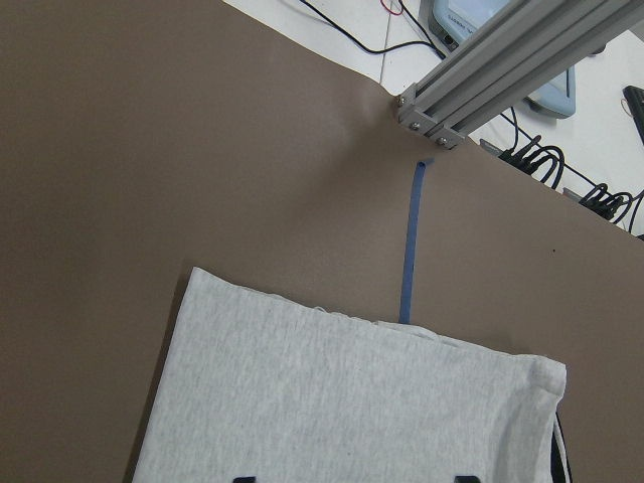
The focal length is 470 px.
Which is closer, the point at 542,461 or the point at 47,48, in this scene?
the point at 47,48

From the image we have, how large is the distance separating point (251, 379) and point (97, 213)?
13.9 centimetres

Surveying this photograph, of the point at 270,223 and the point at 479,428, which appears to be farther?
the point at 479,428

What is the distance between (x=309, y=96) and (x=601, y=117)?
0.73 m

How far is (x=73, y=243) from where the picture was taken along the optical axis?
27.1cm

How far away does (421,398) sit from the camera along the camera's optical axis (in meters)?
0.36

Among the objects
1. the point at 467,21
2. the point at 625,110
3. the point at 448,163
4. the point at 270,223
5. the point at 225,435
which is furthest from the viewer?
the point at 625,110

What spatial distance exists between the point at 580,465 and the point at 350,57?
0.51 metres

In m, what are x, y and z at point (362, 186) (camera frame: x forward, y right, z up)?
(0.392, 0.034, 0.048)

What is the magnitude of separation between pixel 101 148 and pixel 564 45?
31.8 centimetres

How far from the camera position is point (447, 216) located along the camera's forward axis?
0.43 metres

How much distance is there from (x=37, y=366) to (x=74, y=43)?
0.21m

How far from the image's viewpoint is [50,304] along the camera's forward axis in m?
0.26

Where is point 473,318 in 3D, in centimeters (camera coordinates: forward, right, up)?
(41.0, 13.2, -6.5)

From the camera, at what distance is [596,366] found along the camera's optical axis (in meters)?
0.47

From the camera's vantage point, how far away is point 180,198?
0.31 metres

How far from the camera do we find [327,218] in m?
0.36

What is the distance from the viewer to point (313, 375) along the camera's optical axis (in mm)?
318

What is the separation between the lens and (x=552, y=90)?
0.76 metres

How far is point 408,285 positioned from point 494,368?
109 millimetres

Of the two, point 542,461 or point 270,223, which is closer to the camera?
point 270,223

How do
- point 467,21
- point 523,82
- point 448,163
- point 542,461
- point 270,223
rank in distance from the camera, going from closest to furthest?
point 270,223
point 523,82
point 542,461
point 448,163
point 467,21

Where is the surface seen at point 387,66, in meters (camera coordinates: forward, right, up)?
(0.619, 0.087, 0.235)
